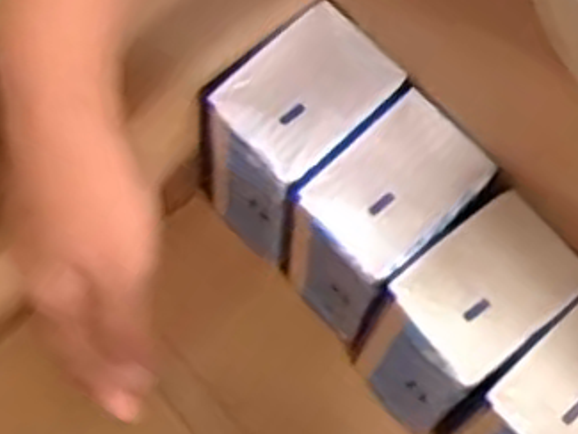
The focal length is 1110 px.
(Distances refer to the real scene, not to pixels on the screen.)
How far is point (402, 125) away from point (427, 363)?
4.76 inches

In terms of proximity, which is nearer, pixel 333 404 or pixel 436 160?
pixel 436 160

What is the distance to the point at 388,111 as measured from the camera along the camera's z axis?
56.7 centimetres

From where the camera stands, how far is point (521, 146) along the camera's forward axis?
54.3 cm

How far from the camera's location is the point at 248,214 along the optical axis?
0.634 metres

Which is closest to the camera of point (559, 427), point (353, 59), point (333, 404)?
point (559, 427)

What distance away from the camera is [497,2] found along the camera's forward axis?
0.486 meters

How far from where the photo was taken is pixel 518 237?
0.550m

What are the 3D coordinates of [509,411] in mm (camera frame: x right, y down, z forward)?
(103, 91, 519)

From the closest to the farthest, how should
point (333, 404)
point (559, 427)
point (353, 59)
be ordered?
point (559, 427)
point (353, 59)
point (333, 404)

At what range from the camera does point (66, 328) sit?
0.402 meters

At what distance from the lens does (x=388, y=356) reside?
0.591m

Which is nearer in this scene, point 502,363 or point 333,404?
point 502,363

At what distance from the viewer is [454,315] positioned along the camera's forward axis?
534 millimetres

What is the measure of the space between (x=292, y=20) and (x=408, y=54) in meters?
0.066

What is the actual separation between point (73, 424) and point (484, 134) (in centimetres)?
28.5

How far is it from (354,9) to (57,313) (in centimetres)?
24.5

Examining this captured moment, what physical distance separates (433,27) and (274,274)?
8.00 inches

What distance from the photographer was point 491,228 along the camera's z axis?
551 millimetres

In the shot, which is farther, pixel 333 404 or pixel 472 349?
pixel 333 404

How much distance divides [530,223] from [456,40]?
0.100 m

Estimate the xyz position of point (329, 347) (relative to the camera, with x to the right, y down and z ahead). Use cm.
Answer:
(2.5, 7.8, 66.7)

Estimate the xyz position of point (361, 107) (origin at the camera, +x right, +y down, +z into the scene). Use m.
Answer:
(0.037, -0.056, 0.567)
